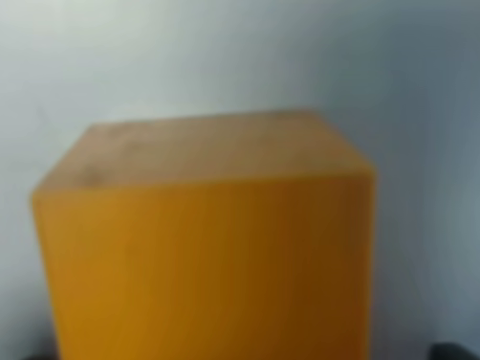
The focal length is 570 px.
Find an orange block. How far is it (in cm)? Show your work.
Pixel: (207, 241)
Edges: (52, 296), (370, 274)
Size in the image = √((370 − 52)² + (296 − 274)²) = 319 px
Real size ≈ 4.6 cm
Depth = focal length × real size / size in the image = 570 × 4.6 / 319 = 8.2 cm
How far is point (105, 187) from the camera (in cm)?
7.6
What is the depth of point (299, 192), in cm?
7.8
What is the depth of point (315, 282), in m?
0.08
